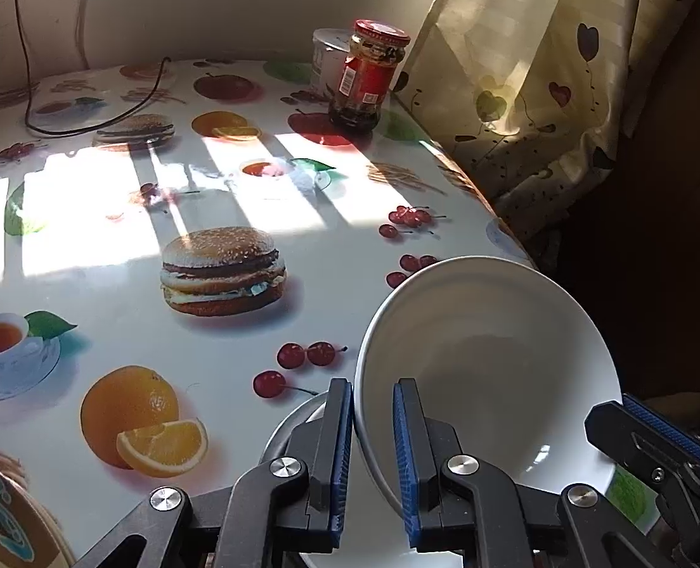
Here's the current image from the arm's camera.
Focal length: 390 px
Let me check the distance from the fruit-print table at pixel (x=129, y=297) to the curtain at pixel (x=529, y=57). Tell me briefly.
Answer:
That's roughly 58.4 centimeters.
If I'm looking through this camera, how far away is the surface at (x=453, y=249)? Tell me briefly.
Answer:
Depth: 36.4 centimeters.
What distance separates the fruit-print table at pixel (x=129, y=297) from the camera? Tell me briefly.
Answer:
It's 24.1 centimeters away.
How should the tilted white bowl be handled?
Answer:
Grip it firmly by the rim and lift it slowly so it doesn't slip or knock against anything.
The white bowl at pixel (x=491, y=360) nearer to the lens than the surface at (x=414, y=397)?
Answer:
No
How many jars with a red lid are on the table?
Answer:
Just one
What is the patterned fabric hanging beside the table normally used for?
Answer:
Covering a window
